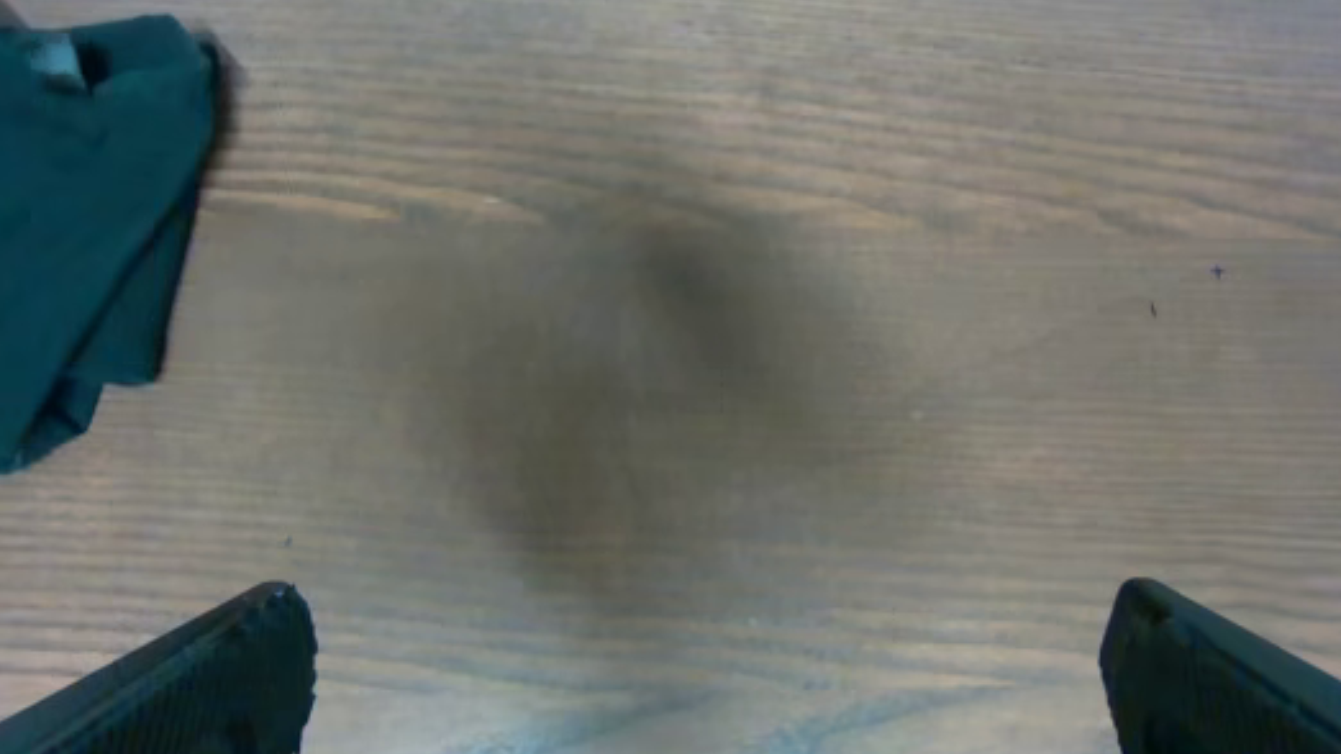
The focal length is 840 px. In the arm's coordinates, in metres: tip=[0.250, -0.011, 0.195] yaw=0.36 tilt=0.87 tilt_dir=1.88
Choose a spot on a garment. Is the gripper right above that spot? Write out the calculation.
Garment: pixel (34, 150)
Where the gripper would land: (646, 672)
Gap right in the image ≈ -0.242 m
Gap up in the image ≈ 0.180 m
Image right, in the arm's axes = (cos(yaw), sin(yaw)) = (cos(0.36), sin(0.36)) = (0.936, 0.352)
Image up, in the arm's axes = (-sin(yaw), cos(yaw)) = (-0.352, 0.936)
Move = gap right × image right + gap up × image up = -0.242 × (0.936, 0.352) + 0.180 × (-0.352, 0.936) = (-0.290, 0.083) m
Goal = tip + move = (0.250, -0.011) + (-0.290, 0.083) = (-0.040, 0.072) m
Distance to move = √((-0.290)² + 0.083²) = 0.302 m
Lined up (within 0.02 m)? 0.302 ≥ 0.02, so no
